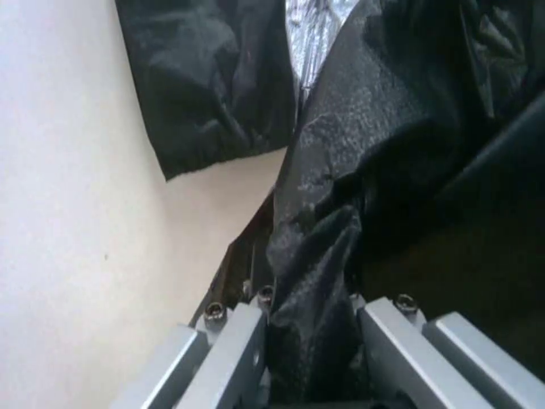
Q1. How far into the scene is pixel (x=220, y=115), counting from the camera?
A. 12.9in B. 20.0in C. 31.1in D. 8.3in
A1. A.

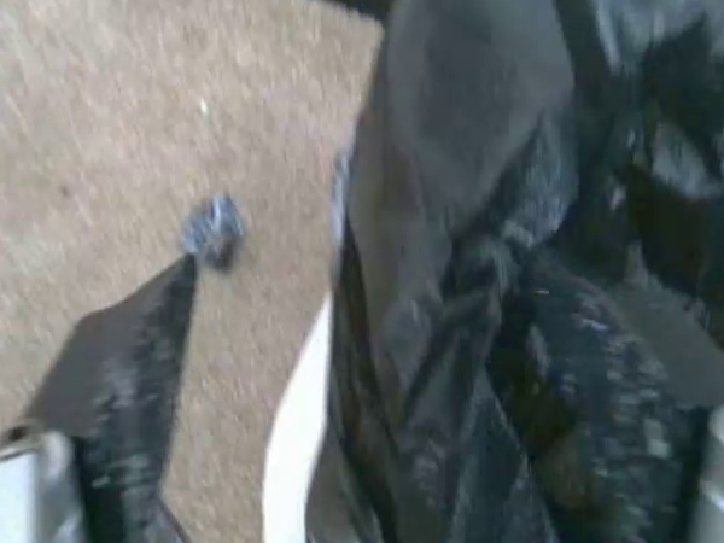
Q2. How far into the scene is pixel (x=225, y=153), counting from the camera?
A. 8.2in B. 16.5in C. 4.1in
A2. B.

